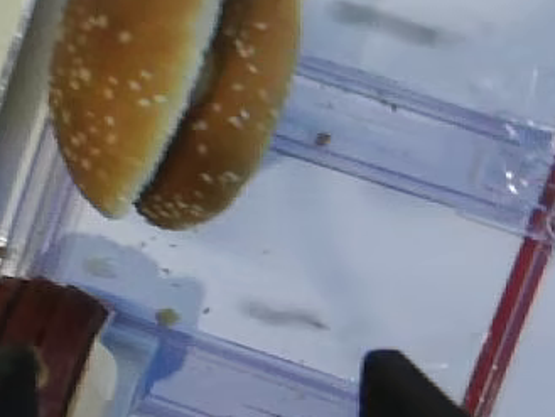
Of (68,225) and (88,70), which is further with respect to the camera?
(68,225)

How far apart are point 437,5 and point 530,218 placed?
8.1 cm

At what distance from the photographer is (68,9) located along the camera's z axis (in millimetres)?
219

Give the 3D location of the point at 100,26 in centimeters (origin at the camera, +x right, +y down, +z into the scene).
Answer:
(-4.3, -4.5, 19.7)

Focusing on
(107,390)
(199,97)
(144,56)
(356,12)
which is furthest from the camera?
(356,12)

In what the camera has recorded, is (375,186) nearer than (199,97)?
No

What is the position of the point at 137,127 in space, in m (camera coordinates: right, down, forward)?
(-0.033, -0.019, 0.194)

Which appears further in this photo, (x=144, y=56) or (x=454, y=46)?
(x=454, y=46)

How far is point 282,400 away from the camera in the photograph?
303 mm

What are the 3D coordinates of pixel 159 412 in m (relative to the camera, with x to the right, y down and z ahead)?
(-0.044, 0.075, 0.303)

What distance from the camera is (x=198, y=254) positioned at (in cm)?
29.8

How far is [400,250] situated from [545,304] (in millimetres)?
53

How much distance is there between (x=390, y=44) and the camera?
292 millimetres

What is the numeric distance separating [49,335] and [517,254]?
163mm

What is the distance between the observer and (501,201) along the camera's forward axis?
0.298 m

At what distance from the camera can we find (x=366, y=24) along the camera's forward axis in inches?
11.47

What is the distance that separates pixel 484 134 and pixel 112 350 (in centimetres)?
14.9

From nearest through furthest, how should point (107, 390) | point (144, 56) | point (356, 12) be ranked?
point (144, 56), point (107, 390), point (356, 12)

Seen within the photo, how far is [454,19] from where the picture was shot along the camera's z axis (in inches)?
11.49

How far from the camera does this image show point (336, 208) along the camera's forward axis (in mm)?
297

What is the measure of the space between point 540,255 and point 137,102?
17.0 centimetres

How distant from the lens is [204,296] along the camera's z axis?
30.0cm
